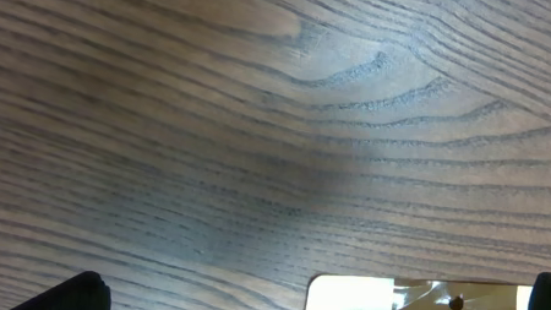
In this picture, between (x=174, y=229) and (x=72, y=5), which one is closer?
(x=72, y=5)

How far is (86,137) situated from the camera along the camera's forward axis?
18.0cm

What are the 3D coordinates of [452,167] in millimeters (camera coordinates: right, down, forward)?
(87, 6, 187)

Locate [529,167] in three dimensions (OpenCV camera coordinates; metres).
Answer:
(0.128, 0.006, 0.188)

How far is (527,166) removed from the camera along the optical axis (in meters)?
0.187

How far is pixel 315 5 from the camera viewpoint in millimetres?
167

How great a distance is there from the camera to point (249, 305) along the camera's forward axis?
20.4cm

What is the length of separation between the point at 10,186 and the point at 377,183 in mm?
165

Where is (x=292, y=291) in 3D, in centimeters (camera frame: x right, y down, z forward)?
(0.9, 6.9, 20.2)

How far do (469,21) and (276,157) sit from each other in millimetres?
106

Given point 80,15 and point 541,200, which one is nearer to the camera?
point 80,15

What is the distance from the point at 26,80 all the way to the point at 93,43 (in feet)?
0.105

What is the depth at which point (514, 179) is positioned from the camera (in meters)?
0.189

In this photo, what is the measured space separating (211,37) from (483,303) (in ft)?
0.631

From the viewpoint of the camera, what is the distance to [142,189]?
7.35 inches

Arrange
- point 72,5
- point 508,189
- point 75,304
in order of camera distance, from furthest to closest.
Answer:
1. point 508,189
2. point 72,5
3. point 75,304

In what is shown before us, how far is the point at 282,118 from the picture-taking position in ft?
0.588

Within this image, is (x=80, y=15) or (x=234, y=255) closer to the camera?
(x=80, y=15)

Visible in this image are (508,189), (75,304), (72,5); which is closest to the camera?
(75,304)

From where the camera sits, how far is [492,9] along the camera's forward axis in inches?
6.62

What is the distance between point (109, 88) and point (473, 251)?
0.192m

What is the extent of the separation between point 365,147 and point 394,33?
5.3 centimetres

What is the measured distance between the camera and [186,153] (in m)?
0.183
